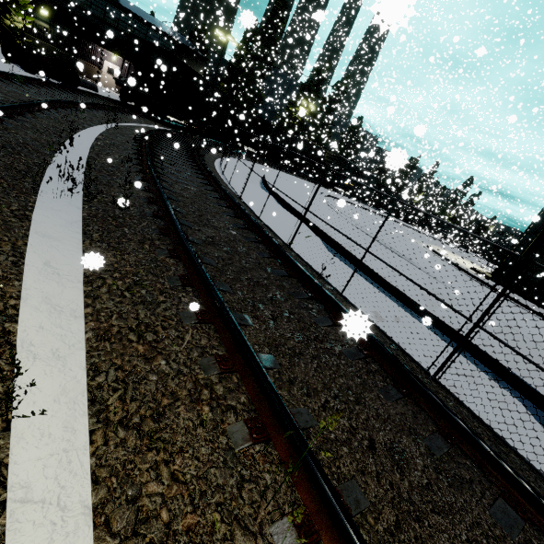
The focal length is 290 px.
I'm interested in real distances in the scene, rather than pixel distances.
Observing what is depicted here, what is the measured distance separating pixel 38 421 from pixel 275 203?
11526 millimetres

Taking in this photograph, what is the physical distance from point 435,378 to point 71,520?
14.7 feet

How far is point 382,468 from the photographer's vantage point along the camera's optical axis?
2.41 metres

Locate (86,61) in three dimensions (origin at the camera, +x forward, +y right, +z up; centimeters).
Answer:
(3124, -1987, 2258)

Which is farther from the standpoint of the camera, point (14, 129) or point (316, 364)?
point (14, 129)

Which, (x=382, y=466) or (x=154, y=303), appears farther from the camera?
(x=154, y=303)

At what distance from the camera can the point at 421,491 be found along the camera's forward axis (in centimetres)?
237

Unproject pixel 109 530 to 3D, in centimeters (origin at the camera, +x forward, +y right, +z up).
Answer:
(150, -80, -128)

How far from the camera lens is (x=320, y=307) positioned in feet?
15.2

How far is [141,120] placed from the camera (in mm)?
18064

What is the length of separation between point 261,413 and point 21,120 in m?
8.46

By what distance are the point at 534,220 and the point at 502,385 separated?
12.3 feet

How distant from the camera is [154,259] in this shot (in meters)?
3.79

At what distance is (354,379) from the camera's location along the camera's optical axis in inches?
132

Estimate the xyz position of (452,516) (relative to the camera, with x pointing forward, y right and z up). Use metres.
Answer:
(2.29, 1.39, -1.88)

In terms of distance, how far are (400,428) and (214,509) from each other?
6.70 feet

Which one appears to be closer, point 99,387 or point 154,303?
point 99,387

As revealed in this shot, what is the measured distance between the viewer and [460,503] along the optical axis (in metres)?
2.45

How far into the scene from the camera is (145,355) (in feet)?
8.08

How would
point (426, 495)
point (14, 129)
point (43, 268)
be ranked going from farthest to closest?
1. point (14, 129)
2. point (43, 268)
3. point (426, 495)

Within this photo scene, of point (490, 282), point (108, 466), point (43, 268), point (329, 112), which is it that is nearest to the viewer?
point (108, 466)

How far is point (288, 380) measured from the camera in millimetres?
2849

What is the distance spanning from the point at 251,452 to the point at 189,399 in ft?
1.92
